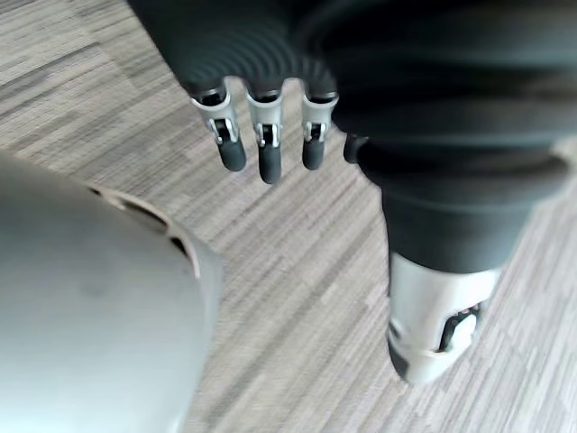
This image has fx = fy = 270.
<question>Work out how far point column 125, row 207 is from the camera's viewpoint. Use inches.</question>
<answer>roughly 5 in</answer>
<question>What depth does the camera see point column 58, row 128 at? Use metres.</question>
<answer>roughly 0.42 m</answer>
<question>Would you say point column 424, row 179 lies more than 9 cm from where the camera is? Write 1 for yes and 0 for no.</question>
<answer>0</answer>
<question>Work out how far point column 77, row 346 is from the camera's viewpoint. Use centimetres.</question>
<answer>roughly 9 cm</answer>
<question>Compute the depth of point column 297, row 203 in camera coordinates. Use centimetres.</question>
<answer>roughly 60 cm</answer>
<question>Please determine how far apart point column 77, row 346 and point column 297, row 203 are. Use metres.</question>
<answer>roughly 0.53 m</answer>
